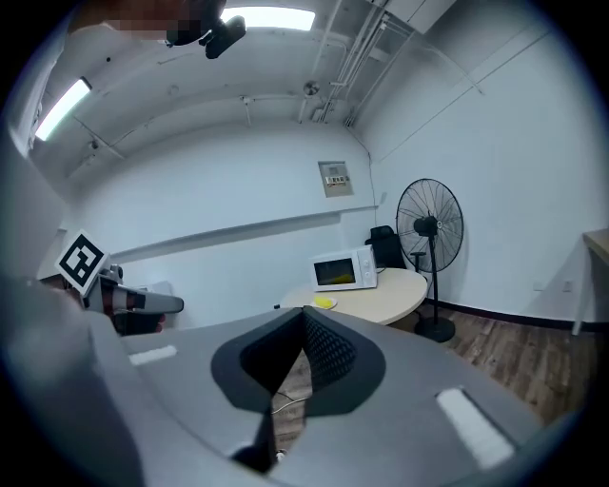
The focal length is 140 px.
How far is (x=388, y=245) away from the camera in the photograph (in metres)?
1.82

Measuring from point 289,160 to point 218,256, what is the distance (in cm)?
157.1

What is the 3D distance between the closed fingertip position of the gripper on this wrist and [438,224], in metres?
1.38

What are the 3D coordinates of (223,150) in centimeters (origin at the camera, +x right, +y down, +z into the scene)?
(-111.5, -119.8, 162.3)

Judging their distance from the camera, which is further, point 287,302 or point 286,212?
point 286,212

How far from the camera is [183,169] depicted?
1.48 m

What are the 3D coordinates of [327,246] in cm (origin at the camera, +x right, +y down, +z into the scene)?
(31.5, 11.4, 195.8)

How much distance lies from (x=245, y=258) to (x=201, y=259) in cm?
57.8

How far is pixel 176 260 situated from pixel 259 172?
1.58m

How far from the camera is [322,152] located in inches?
75.99

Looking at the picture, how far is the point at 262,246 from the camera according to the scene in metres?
1.77

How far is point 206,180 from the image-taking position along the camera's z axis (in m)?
1.55

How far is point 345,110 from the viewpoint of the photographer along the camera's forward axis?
71.92 inches

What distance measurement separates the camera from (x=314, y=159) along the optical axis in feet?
6.20

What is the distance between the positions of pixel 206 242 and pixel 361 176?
2.37 metres

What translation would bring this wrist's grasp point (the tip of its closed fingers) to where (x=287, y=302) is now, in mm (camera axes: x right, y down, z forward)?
(-108, 380, 806)

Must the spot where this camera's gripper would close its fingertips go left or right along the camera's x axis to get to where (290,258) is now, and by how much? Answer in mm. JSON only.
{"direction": "left", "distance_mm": 177}

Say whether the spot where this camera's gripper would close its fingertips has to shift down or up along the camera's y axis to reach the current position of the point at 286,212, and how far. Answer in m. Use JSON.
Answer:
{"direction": "up", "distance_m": 0.371}

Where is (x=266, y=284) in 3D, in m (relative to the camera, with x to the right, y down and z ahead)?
(-0.480, 0.585, 1.730)

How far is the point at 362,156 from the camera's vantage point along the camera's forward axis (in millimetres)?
2085

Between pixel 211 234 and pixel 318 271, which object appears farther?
pixel 211 234

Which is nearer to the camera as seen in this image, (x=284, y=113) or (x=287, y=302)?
(x=287, y=302)

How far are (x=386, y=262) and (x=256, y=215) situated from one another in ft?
5.88

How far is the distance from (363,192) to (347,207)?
0.40 meters

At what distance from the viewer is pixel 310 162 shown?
1.87 m
